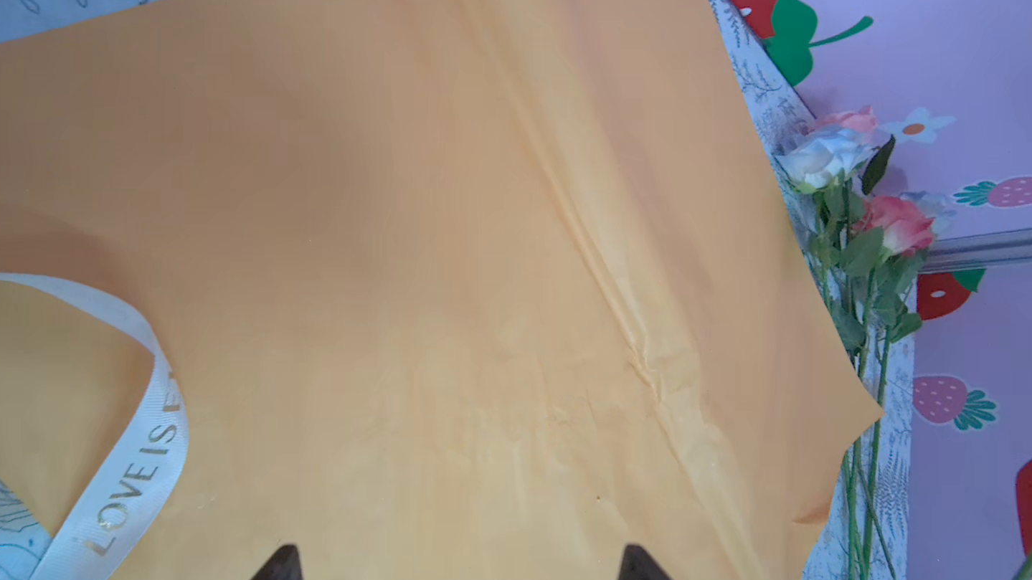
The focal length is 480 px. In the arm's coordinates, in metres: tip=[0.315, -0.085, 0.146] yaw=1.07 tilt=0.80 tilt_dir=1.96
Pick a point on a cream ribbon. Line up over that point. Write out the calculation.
Cream ribbon: pixel (129, 477)
Where the gripper would land: (287, 456)
Offset right in the image ≈ -0.056 m
Offset up in the image ≈ 0.000 m
Image right, in the arm's axes = (cos(yaw), sin(yaw)) = (cos(1.07), sin(1.07)) = (0.480, 0.877)
Image up, in the arm's axes = (-sin(yaw), cos(yaw)) = (-0.877, 0.480)
Move = offset right · image right + offset up · image up = -0.056 · (0.480, 0.877) + 0.000 · (-0.877, 0.480) = (-0.027, -0.049) m
Goal = tip + move = (0.315, -0.085) + (-0.027, -0.049) = (0.288, -0.134) m
Length of the move = √((-0.027)² + (-0.049)²) = 0.056 m
Already lined up (within 0.02 m)? 0.056 ≥ 0.02, so no
